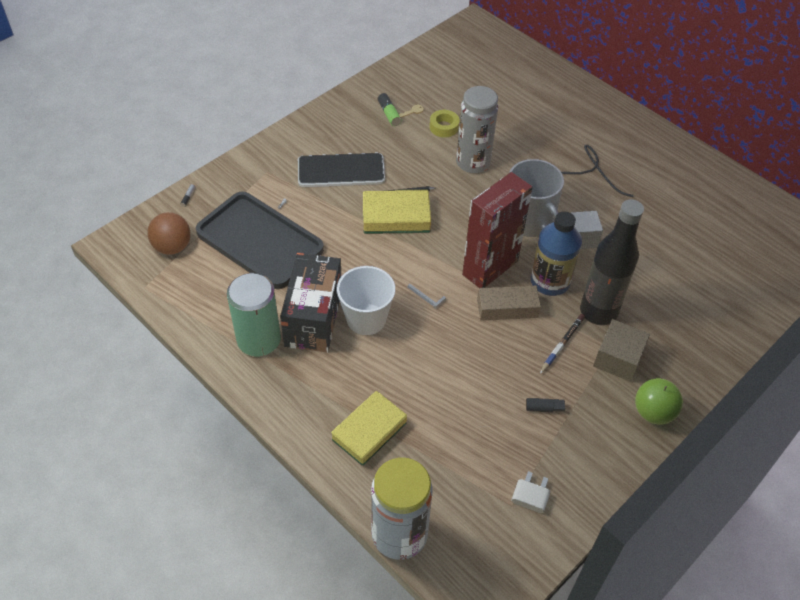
Operator: is point (x=640, y=401) more distant from the lens than the tray seen at (x=257, y=237)
True or false?
Robot: false
Operator: the depth at the ball seen at (x=168, y=233) (m)? Just the number.
Robot: 1.42
Operator: Work out how far point (x=247, y=298) is from the camera's viewpoint. [m] Just the number.
Robot: 1.27
Operator: How far away does the block seen at (x=588, y=228) sit from the point where this was shot (m)? Just the number.
Robot: 1.47
Operator: What's the depth of point (x=279, y=233) in this frame (m)? Just the number.
Robot: 1.50
